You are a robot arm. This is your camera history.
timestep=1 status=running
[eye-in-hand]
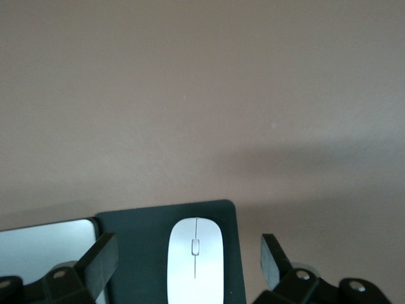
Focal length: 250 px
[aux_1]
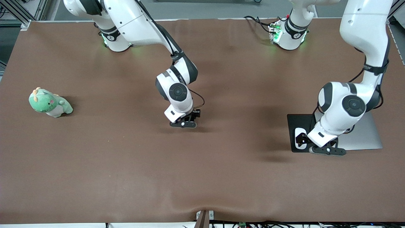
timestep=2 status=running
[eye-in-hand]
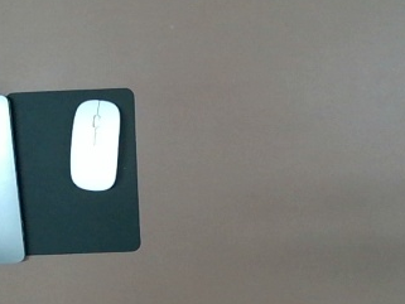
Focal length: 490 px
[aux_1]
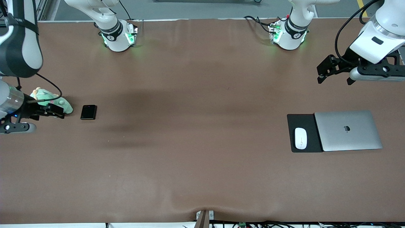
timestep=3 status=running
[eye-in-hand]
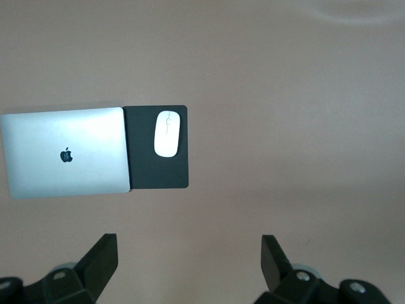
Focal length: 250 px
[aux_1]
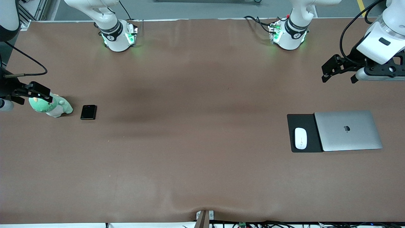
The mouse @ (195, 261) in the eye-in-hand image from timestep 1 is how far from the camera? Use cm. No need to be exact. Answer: approx. 26 centimeters
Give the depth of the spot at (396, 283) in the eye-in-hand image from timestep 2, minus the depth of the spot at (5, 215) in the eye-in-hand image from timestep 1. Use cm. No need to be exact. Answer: 36 centimeters
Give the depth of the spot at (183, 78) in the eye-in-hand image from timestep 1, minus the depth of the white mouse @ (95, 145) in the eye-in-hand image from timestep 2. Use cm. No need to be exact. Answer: -33 centimeters
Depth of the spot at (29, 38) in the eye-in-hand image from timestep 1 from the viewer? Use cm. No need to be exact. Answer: approx. 29 centimeters
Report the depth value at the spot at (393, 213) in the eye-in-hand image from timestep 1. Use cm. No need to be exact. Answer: approx. 26 centimeters
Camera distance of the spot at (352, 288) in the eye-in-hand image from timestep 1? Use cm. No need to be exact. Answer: approx. 10 centimeters
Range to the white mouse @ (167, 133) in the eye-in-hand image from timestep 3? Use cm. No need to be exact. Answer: approx. 60 centimeters
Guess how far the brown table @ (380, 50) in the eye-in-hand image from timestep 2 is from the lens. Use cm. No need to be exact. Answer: approx. 64 centimeters
